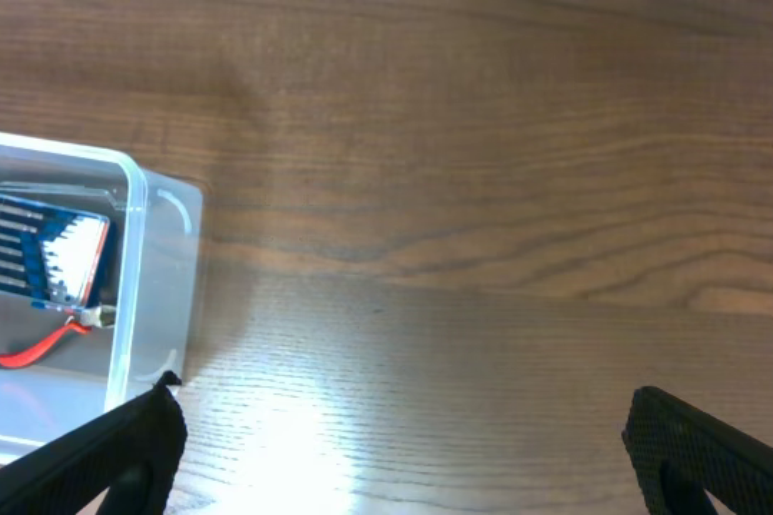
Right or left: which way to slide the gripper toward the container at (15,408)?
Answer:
Left
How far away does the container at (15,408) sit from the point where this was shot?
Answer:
Approximately 14.4 in
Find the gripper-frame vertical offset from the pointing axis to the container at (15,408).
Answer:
7.5 in down
